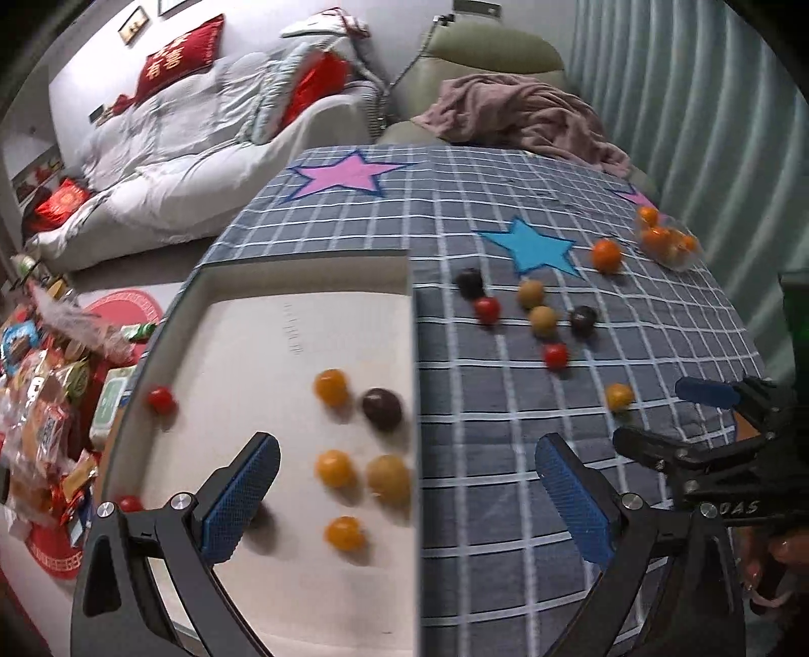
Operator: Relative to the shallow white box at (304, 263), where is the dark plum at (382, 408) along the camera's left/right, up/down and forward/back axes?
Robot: right by 0.078 meters / down by 0.110 meters / back by 0.083 meters
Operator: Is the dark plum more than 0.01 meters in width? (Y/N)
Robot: Y
